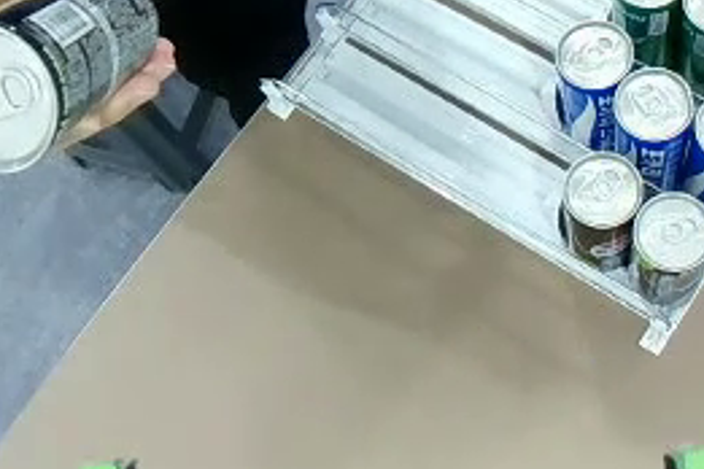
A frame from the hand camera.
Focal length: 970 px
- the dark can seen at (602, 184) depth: 61.3 cm
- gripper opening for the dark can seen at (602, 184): 4.7 cm
